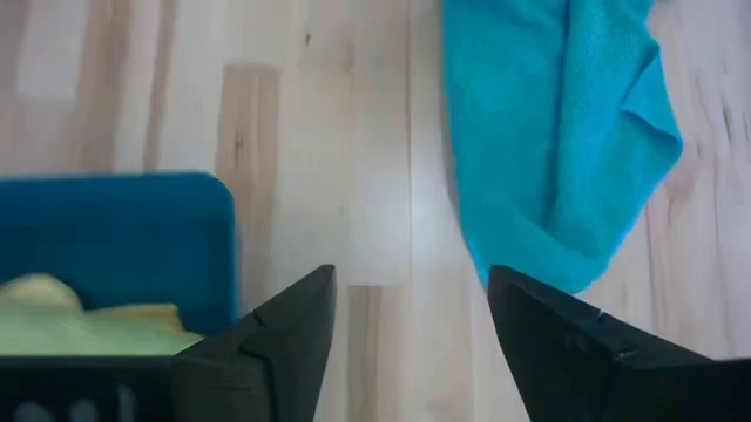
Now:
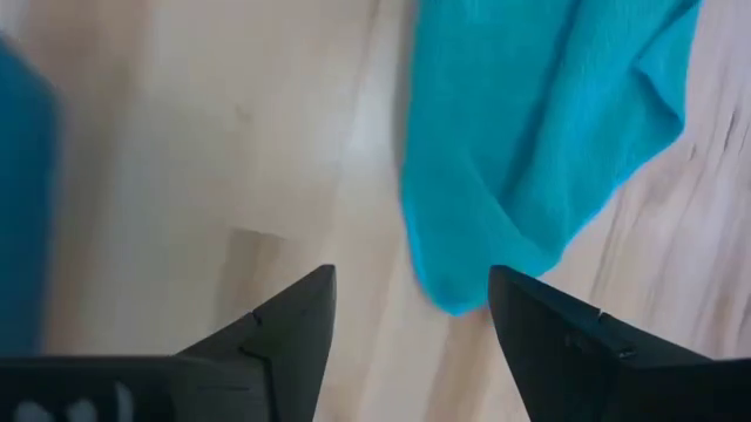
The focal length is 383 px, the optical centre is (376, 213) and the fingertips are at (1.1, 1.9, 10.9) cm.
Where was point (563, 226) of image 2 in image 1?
[600, 242]
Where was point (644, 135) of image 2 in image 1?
[652, 156]
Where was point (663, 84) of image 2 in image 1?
[653, 116]
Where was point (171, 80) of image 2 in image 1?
[296, 195]
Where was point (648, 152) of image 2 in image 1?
[660, 169]
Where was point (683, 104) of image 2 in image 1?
[676, 127]
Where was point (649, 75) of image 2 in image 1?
[637, 112]
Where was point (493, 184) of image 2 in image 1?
[533, 218]
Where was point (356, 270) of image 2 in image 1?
[440, 302]
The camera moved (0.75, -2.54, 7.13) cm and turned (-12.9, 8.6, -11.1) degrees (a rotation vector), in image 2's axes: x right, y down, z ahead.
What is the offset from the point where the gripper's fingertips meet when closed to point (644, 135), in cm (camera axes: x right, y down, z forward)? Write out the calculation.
In image 1: (652, 156)
Lens distortion: small
With the camera's turn undone = (652, 156) rotated by (12.9, -8.6, 11.1) degrees = (595, 121)
Shift in x = 595 - 644 = -49 px
Pixels from centre = 595 - 376 = 219 px
Depth = (focal length * move right - pixels from centre * move ahead) / shift = (383 * 0.75 - 219 * 7.13) / (-49) = (287.25 - 1561.47) / (-49) = -1274.22 / (-49) = 26.0 cm
Right of the camera ~ 18.5 cm
Down from the camera ~ -5.3 cm
Offset = (right, down, depth) - fingertips = (18.5, -5.3, 26.0) - (1.1, 1.9, 10.9) = (17.4, -7.2, 15.1) cm
Between the fingers? no
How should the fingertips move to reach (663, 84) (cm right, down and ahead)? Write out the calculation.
In image 1: (653, 116)
Lens distortion: small
With the camera's turn undone = (653, 116) rotated by (12.9, -8.6, 11.1) degrees = (609, 82)
Shift in x = 609 - 663 = -54 px
Pixels from centre = 609 - 376 = 233 px
Depth = (focal length * move right - pixels from centre * move ahead) / shift = (383 * 0.75 - 233 * 7.13) / (-54) = (287.25 - 1661.29) / (-54) = -1374.04 / (-54) = 25.4 cm
Right of the camera ~ 19.3 cm
Down from the camera ~ -8.6 cm
Offset = (right, down, depth) - fingertips = (19.3, -8.6, 25.4) - (1.1, 1.9, 10.9) = (18.2, -10.5, 14.5) cm
Between the fingers? no
